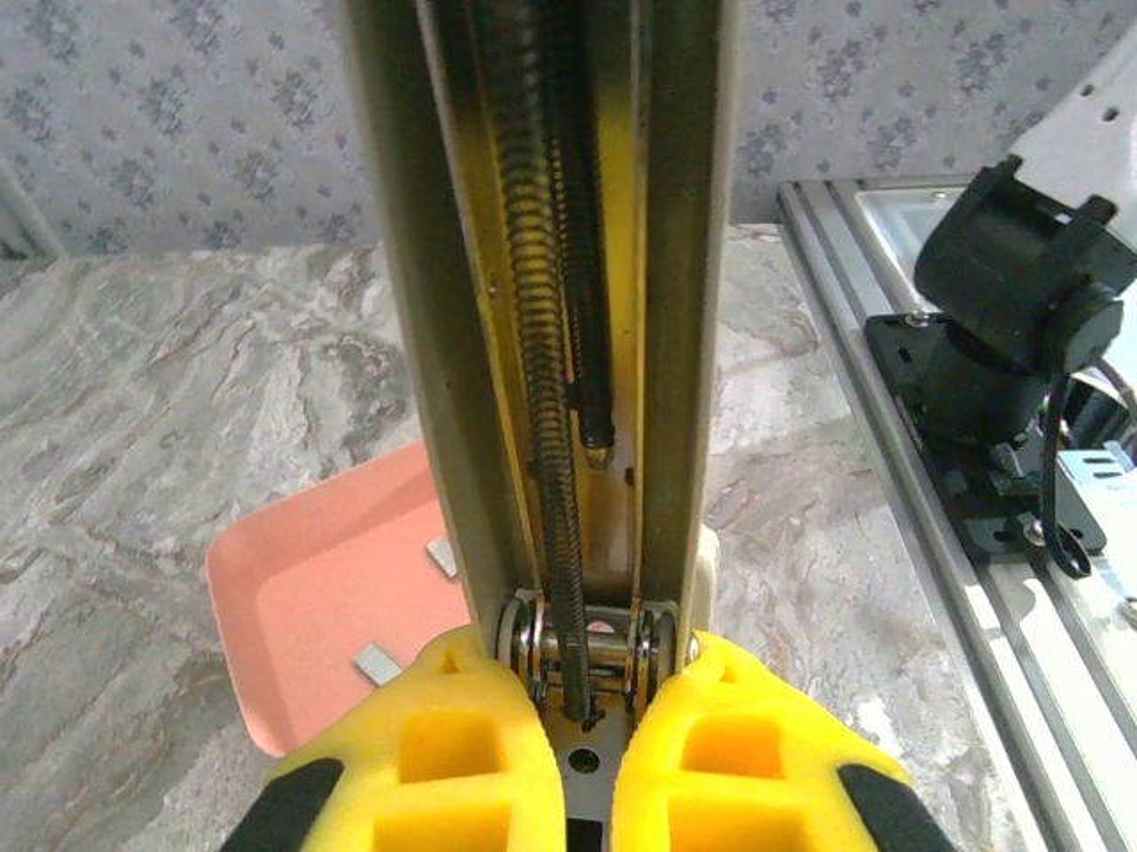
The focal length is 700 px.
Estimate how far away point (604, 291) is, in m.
0.07
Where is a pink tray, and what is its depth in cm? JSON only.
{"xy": [325, 572], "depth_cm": 36.9}
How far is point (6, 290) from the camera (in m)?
0.58
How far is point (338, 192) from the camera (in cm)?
65.1
